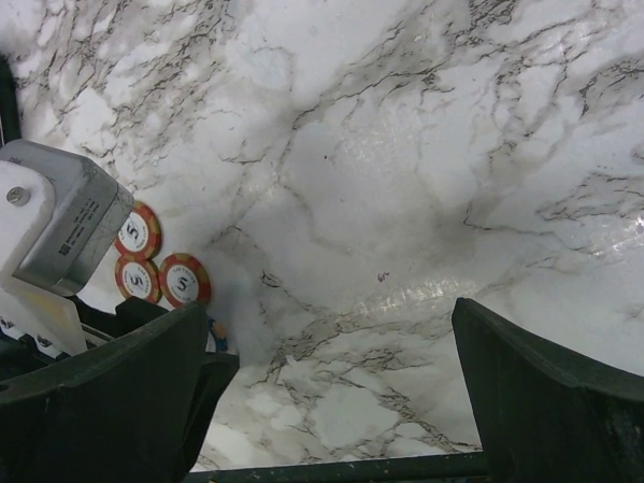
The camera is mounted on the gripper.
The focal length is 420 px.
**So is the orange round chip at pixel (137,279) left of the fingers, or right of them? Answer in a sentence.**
It's left for the orange round chip at pixel (137,279).

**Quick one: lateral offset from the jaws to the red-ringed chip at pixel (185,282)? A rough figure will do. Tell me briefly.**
4 inches left, approximately.

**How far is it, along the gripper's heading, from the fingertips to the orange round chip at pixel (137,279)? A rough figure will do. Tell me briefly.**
Around 4 inches to go.

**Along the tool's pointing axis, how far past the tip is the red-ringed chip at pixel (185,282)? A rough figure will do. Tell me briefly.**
3 inches.

